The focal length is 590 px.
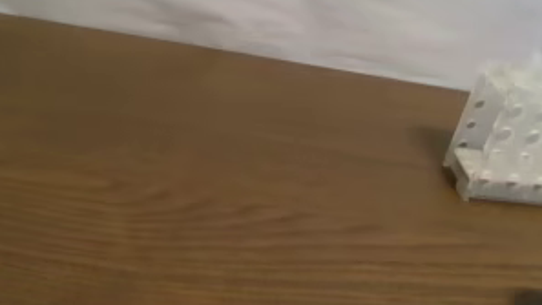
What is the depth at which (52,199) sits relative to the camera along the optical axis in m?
0.379

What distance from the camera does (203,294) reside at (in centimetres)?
33.9

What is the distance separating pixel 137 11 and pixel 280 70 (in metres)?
0.163

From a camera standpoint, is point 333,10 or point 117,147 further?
point 333,10

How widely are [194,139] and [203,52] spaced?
176mm

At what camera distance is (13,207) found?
0.366 m

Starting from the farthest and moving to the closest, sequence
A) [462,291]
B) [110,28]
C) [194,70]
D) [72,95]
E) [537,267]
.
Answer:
1. [110,28]
2. [194,70]
3. [72,95]
4. [537,267]
5. [462,291]

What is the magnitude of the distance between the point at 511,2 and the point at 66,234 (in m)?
0.487

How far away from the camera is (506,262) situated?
422 mm

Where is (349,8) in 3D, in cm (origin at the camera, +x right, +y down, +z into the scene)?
(7.9, -14.8, 61.1)

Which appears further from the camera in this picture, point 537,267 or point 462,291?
point 537,267

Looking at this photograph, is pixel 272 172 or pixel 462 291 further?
pixel 272 172

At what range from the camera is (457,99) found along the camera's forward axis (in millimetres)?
635

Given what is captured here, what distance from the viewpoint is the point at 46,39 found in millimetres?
576

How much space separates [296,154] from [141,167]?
0.128 m

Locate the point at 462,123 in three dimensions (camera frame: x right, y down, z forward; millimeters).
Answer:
(151, -24, 490)

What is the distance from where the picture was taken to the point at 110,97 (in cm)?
50.5

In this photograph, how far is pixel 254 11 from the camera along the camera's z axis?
61.2cm

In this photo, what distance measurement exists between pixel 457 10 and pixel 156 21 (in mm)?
309

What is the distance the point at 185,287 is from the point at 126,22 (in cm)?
36.6

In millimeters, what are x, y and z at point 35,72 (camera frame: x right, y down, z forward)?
(-215, -73, 517)

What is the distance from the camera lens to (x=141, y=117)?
0.485m

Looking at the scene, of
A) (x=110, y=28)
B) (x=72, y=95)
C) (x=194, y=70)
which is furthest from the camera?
(x=110, y=28)
